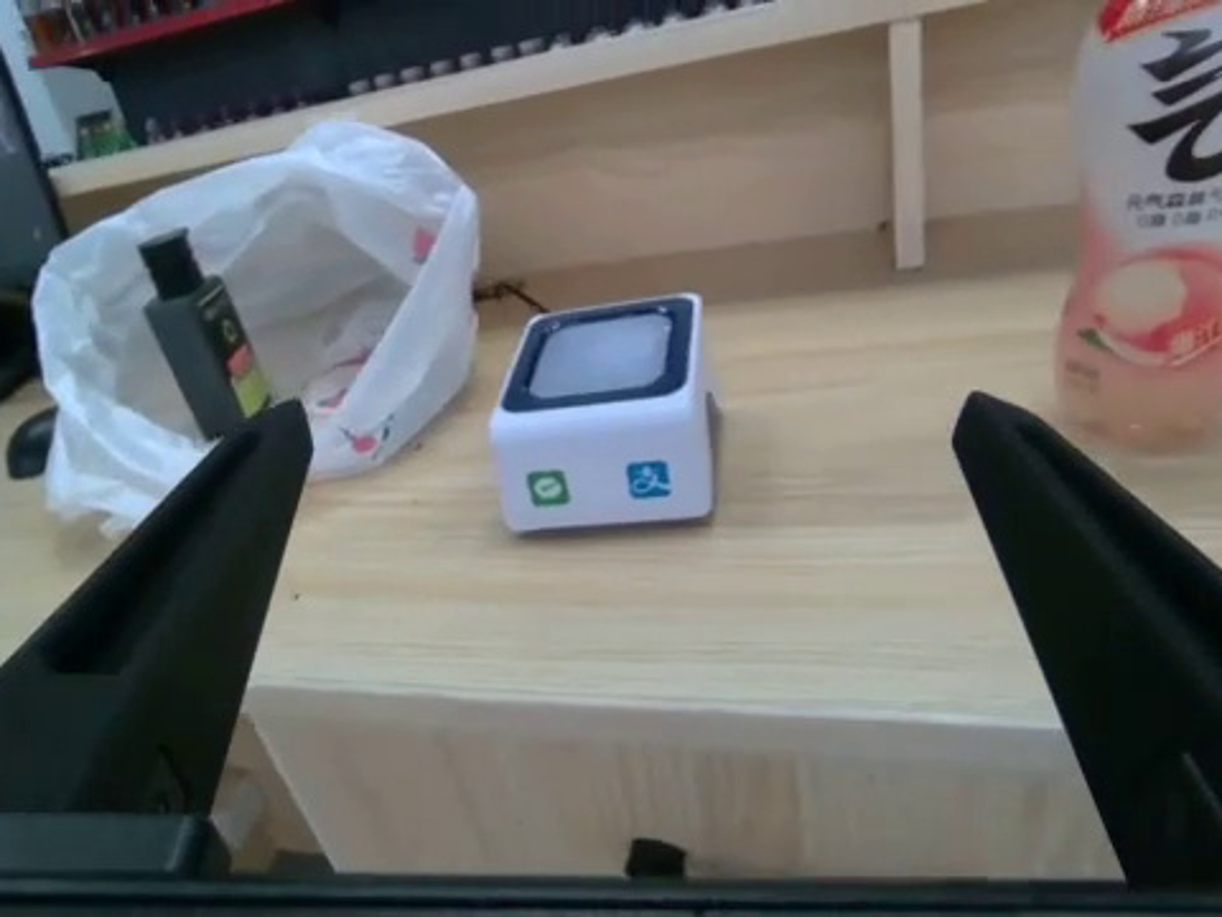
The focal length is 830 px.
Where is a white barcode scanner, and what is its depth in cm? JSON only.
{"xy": [609, 416], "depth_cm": 35.5}
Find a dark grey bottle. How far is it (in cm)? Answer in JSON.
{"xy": [199, 332], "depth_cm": 54.1}
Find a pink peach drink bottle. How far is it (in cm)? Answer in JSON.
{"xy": [1174, 217], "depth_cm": 29.7}
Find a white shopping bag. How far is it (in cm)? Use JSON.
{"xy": [339, 294], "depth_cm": 70.9}
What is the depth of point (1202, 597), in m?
0.083
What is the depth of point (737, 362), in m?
0.503
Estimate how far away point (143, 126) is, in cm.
226.8
